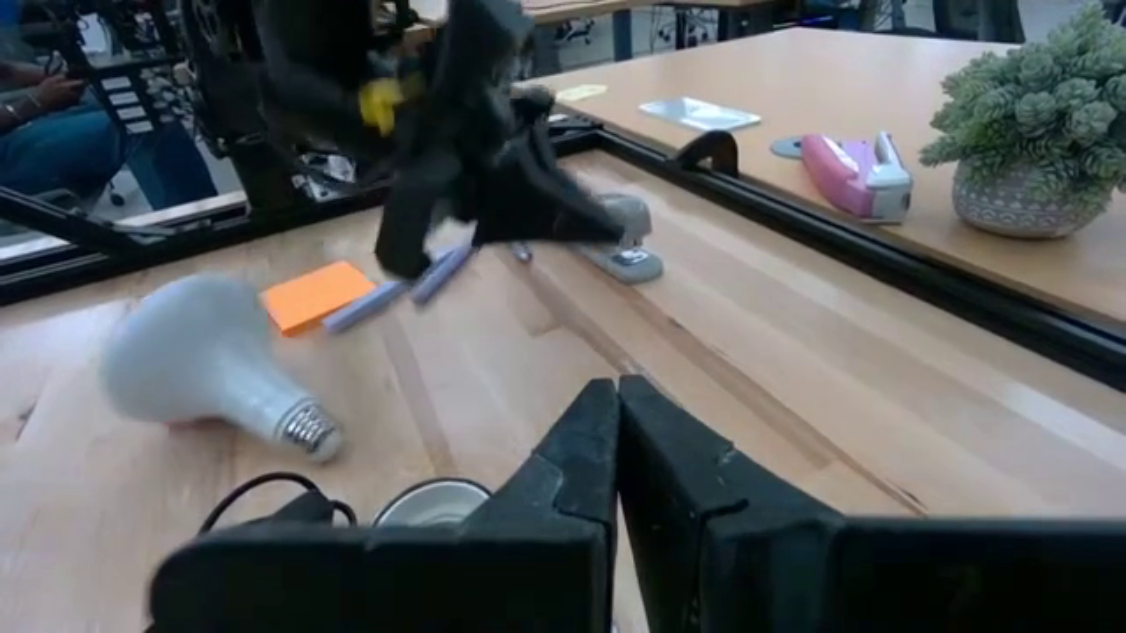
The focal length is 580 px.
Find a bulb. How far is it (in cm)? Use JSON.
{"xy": [189, 370], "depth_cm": 29.9}
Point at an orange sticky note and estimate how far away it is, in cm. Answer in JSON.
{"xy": [307, 298], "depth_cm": 43.4}
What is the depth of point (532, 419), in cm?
30.9
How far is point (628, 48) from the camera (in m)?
3.136
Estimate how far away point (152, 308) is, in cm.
30.0
